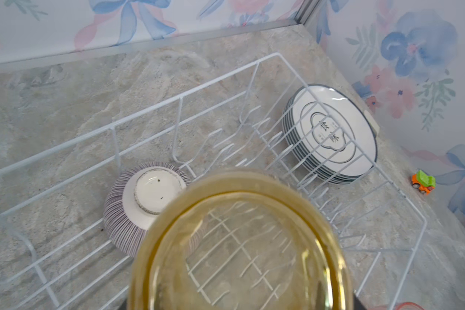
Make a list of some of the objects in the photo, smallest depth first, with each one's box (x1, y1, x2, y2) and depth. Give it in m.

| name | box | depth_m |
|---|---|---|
| white plate | [122, 166, 186, 230] | 0.262 |
| white plate | [291, 85, 377, 177] | 0.496 |
| green orange toy truck | [411, 170, 436, 194] | 0.557 |

